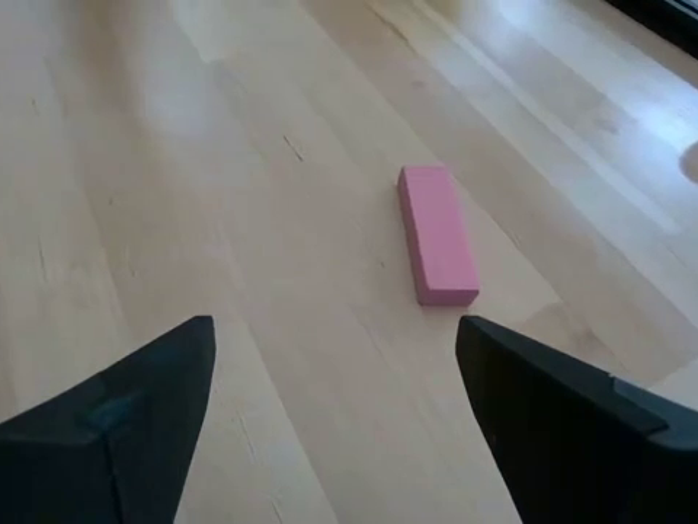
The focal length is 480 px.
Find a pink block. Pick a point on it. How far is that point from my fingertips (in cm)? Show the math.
Where the fingertips would meet: pixel (341, 343), depth ≈ 10.9 cm
Pink block: pixel (436, 239), depth ≈ 21.9 cm
Forward = object depth − fingertip depth = 21.9 − 10.9 = 11.0 cm
Right of the fingertips ≈ 5.5 cm
Down from the fingertips ≈ -2.9 cm
Distance = √(forward² + right² + down²) = √(11.0² + 5.5² + (-2.9)²) = 12.6 cm
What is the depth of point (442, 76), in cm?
31.5
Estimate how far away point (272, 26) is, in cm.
33.7
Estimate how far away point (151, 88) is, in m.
0.292
